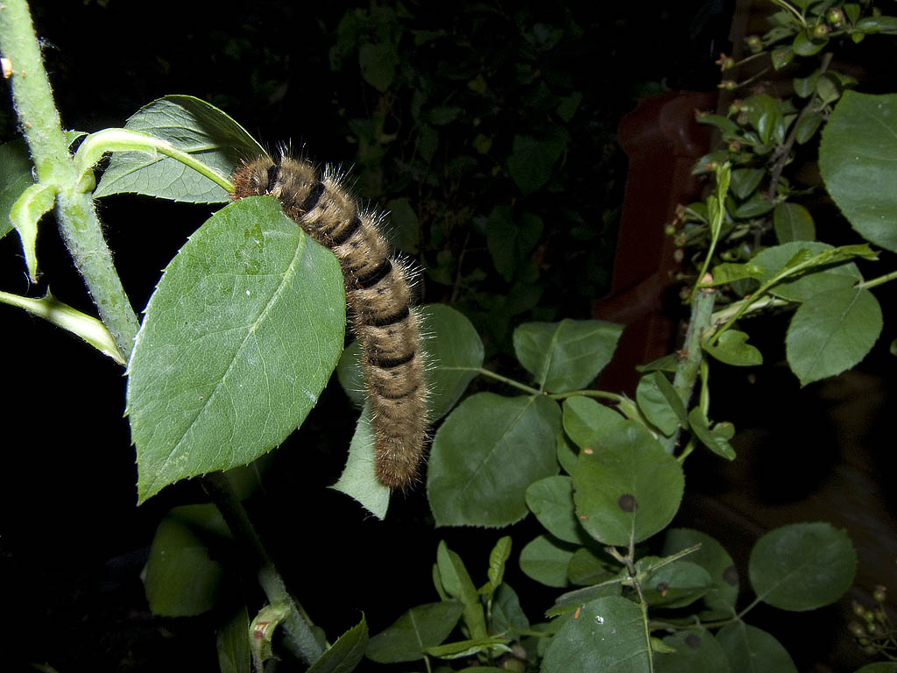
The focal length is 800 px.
**Question:** Hey, how wide's the green leaf at (231,344) in cm? Format: JSON
**Answer:** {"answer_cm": 3.2}

**Question:** Looking at this photo, what's the depth of the green leaf at (231,344) in cm? Format: JSON
**Answer:** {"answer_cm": 13.3}

**Question:** How long does the green leaf at (231,344) measure from end to end in cm? Format: JSON
**Answer:** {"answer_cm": 5.2}

